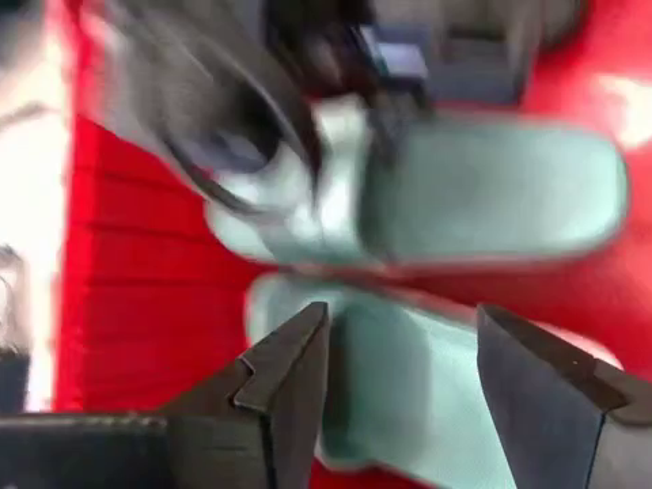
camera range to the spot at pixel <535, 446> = 7 cm
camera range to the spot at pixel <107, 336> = 26 cm
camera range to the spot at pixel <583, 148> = 23 cm
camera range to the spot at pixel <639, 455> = 5 cm
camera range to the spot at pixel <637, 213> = 26 cm
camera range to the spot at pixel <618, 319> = 26 cm
